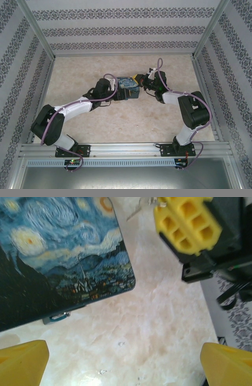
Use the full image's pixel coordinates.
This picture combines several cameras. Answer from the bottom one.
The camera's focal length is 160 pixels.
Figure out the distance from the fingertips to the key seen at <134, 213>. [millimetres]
351
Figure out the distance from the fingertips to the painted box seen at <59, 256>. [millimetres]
97
